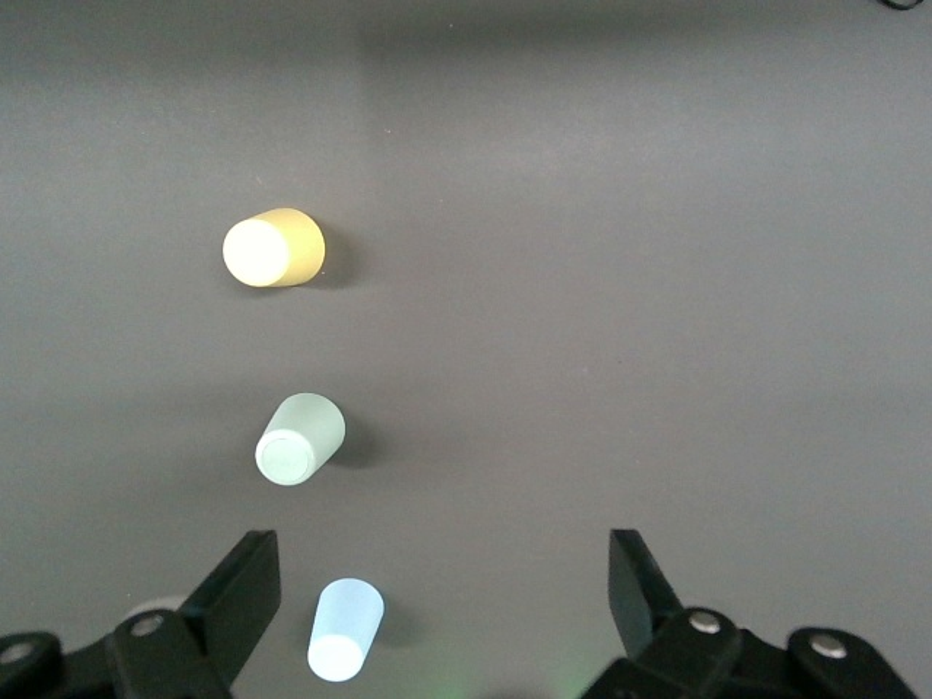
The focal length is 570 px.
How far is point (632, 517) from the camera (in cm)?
63.3
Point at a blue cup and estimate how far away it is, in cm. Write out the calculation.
Location: (345, 629)
Edge pixels: (313, 622), (374, 639)
Apparent size = √((374 − 313)² + (639 − 622)²) = 63 px
True size ≈ 6.7 cm
Depth = focal length × true size ÷ apparent size = 570 × 6.7 ÷ 63 = 60.6 cm
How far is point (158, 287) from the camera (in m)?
0.565
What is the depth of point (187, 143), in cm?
53.2
